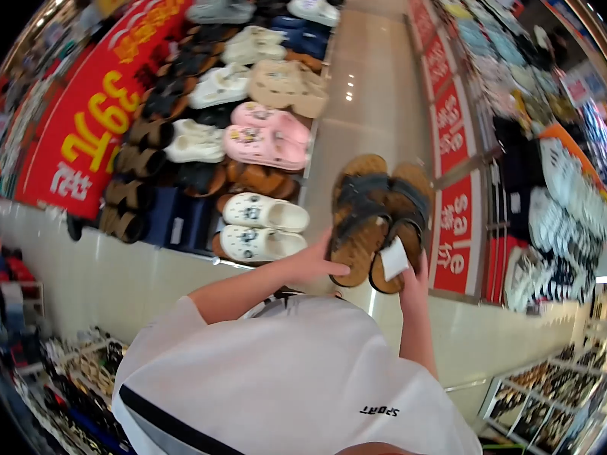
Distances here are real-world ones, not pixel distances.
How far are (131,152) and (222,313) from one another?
616 millimetres

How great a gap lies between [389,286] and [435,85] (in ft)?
6.36

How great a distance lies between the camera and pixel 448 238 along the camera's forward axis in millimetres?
1208

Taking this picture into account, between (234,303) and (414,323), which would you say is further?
(414,323)

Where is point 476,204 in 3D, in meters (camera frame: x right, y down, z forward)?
(0.901, -0.129, 0.969)

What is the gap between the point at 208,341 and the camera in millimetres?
193

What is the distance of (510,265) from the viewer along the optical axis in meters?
0.67

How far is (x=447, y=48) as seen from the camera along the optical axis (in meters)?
1.20

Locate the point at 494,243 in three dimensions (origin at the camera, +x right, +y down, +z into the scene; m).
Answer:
(0.877, 0.068, 0.798)

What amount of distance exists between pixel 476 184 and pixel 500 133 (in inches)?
12.67

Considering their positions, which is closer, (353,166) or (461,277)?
(353,166)

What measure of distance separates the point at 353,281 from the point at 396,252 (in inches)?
4.48

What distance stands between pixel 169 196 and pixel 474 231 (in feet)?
4.34

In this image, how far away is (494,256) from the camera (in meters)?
0.79

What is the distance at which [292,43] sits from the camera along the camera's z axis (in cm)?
82.0

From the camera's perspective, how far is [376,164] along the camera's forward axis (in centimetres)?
44.5

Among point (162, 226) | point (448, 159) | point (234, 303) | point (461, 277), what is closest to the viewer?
point (234, 303)

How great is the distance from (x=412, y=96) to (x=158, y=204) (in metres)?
2.19

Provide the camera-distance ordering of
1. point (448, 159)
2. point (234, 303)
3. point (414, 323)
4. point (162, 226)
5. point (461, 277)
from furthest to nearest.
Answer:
point (448, 159) → point (461, 277) → point (162, 226) → point (414, 323) → point (234, 303)

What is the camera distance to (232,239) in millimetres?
633

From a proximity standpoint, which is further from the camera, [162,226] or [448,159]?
[448,159]

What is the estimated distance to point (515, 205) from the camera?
2.313 ft

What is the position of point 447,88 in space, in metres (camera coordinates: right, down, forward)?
(1.073, -1.065, 1.273)
